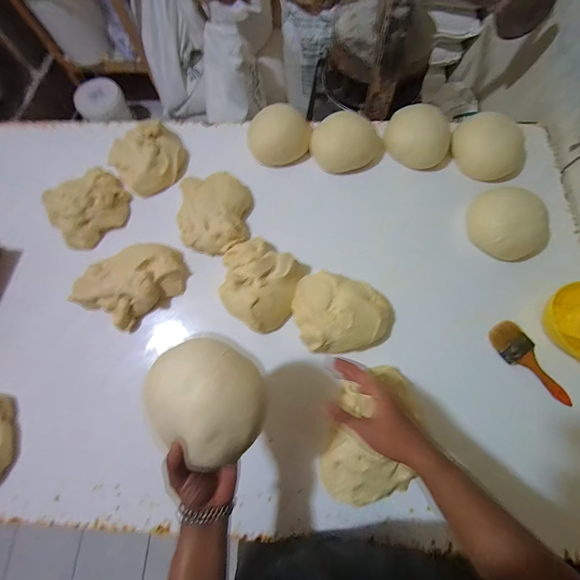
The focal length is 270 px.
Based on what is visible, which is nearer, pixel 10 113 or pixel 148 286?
pixel 148 286

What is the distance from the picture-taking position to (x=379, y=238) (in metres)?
0.802

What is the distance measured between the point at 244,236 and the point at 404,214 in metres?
0.448

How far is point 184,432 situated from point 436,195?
0.751 m

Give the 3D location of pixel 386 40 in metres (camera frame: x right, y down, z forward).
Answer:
(0.227, -0.586, 0.632)

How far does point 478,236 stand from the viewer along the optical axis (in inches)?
25.27

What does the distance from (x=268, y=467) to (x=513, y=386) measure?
548mm

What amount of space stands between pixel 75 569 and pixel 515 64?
2.728 meters

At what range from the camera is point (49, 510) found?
21.20 inches

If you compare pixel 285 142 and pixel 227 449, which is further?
pixel 285 142

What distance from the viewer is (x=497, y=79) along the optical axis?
91.0 cm

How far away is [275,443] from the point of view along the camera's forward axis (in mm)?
544

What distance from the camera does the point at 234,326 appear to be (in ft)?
2.272

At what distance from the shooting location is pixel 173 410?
31.7cm

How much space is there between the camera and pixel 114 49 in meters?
1.684

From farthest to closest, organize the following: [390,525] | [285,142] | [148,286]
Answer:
1. [285,142]
2. [148,286]
3. [390,525]

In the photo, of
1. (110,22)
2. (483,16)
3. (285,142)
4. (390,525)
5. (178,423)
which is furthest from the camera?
(110,22)

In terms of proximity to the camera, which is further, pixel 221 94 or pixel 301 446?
pixel 221 94

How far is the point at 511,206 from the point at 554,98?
0.481 meters

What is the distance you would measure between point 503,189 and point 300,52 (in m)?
1.290

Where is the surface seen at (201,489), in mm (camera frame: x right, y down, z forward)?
(-112, 252, 340)

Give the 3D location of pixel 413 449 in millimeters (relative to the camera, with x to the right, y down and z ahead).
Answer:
(150, 194, 328)

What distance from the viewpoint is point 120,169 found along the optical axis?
2.478ft
